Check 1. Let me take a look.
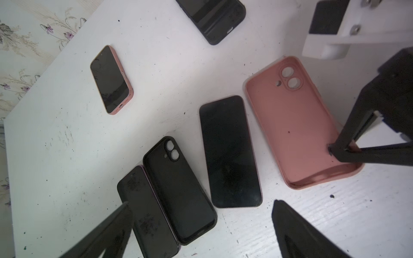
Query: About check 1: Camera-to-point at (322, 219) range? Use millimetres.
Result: 170 mm from the camera.
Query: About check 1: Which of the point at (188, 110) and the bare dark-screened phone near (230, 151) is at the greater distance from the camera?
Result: The point at (188, 110) is farther.
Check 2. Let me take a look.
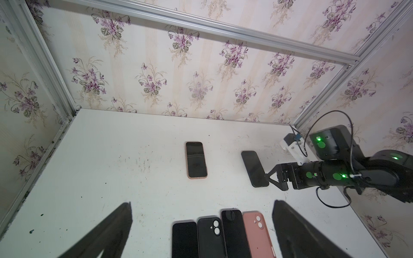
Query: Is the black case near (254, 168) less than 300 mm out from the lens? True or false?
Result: false
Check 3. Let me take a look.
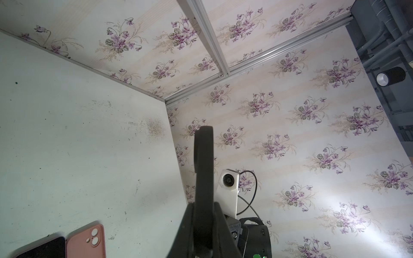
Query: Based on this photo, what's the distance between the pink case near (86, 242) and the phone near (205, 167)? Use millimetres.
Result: I'd say 424 mm.
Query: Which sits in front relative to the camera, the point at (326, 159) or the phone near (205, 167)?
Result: The phone near (205, 167) is in front.
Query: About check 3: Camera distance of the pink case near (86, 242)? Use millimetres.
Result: Depth: 329 mm.
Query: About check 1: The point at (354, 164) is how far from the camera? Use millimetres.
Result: Approximately 156 mm.
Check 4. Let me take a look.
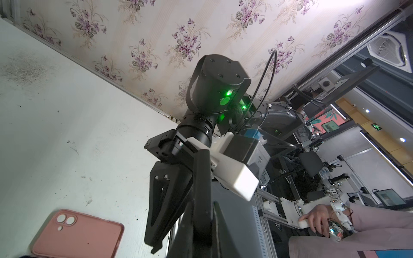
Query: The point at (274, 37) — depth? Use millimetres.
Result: It's about 569 mm away.
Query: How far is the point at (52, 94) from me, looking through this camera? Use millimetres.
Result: I'd say 431 mm.
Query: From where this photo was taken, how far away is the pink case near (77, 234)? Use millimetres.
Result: Approximately 317 mm.
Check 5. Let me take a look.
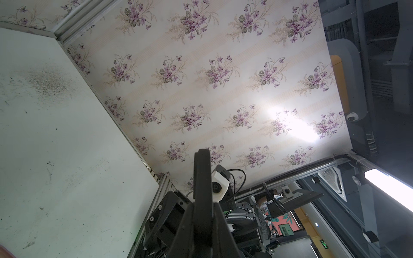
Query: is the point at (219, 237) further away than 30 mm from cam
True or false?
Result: true
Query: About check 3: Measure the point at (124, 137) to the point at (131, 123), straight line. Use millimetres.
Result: Approximately 67 mm.
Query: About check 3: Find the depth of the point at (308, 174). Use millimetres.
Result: 664 mm or so.
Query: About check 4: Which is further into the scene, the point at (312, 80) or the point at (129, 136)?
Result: The point at (312, 80) is deeper.
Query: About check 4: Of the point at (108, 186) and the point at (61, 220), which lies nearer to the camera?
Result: The point at (61, 220) is closer.
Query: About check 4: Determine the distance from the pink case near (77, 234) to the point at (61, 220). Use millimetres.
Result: Just about 45 mm.
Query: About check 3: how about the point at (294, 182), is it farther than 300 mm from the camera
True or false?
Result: true
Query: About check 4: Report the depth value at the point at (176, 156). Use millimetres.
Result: 168 mm, roughly.
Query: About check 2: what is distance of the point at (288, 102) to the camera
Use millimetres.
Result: 813 mm, roughly.
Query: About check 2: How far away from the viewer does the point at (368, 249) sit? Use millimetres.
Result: It's about 500 mm away.
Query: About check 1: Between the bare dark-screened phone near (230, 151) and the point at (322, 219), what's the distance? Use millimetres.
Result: It's about 128 mm.
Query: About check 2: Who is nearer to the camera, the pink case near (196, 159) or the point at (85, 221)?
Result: The point at (85, 221).
